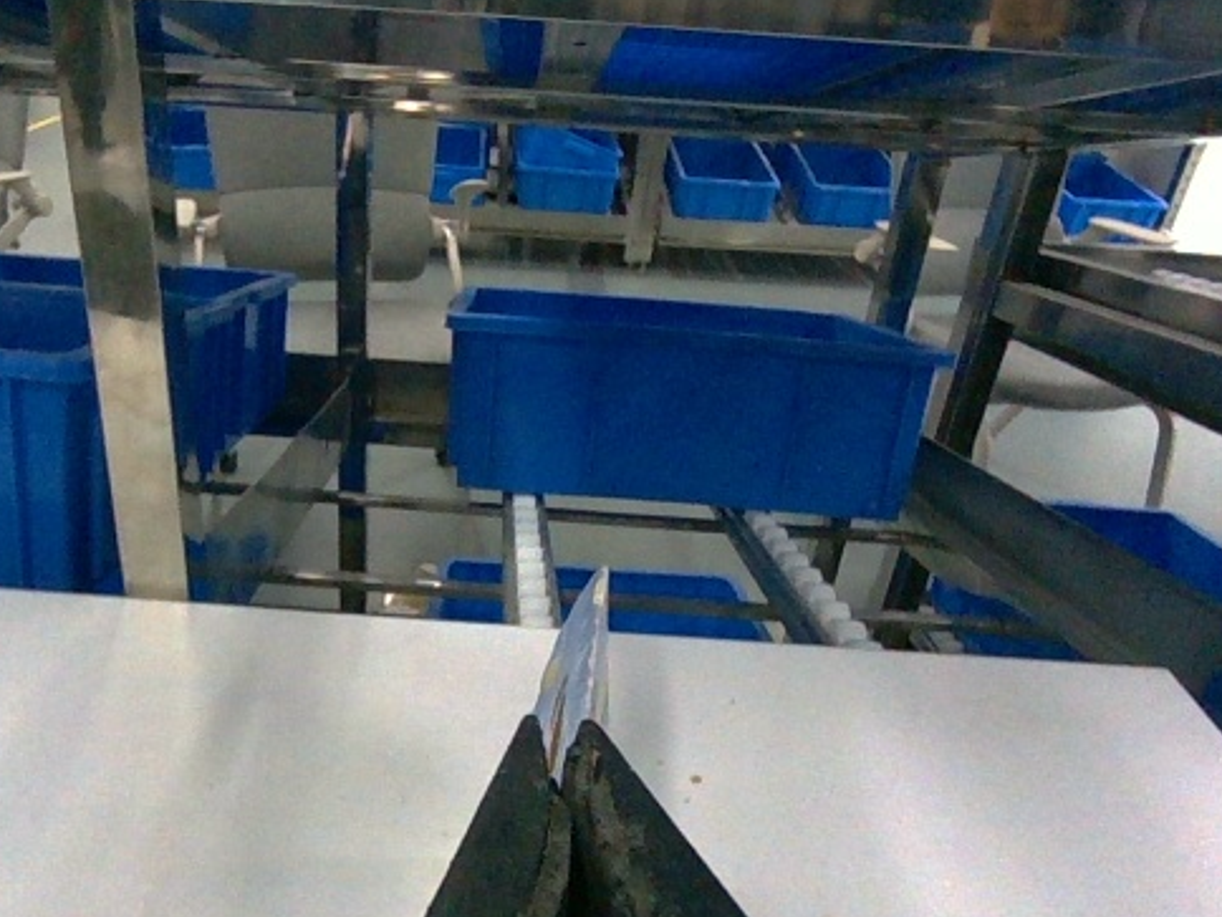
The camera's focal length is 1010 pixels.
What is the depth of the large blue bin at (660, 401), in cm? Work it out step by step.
Real size ≈ 45.0 cm
Edge pixels: (452, 385), (920, 421)
Size in pixels = sqrt((920 - 452)^2 + (421 - 385)^2) = 469 px
Distance = focal length * real size / size in pixels = 1010 * 45.0 / 469 = 96.9 cm
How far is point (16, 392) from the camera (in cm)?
59.8
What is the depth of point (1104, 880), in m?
0.431
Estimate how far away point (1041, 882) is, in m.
0.427
